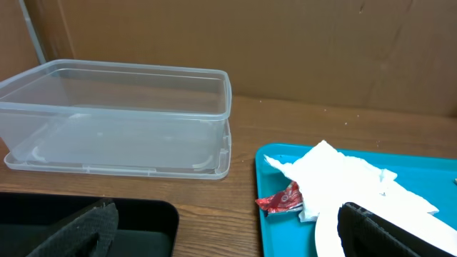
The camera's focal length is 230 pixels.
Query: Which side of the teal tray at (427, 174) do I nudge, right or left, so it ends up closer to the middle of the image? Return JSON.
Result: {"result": "right"}
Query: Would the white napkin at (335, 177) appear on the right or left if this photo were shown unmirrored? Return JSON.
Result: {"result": "right"}
